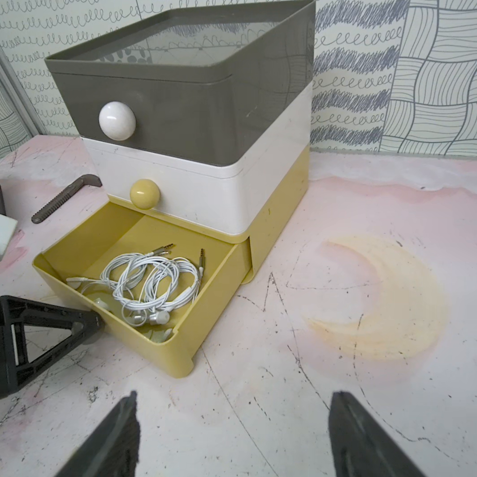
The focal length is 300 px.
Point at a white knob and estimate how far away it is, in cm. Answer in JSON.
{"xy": [115, 115], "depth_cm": 24.3}
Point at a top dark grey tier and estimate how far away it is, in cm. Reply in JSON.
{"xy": [208, 71], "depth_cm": 19.5}
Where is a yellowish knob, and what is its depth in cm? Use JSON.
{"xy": [145, 190], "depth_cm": 29.2}
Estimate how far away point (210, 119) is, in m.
0.218
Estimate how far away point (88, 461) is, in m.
0.068
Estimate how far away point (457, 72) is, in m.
0.418
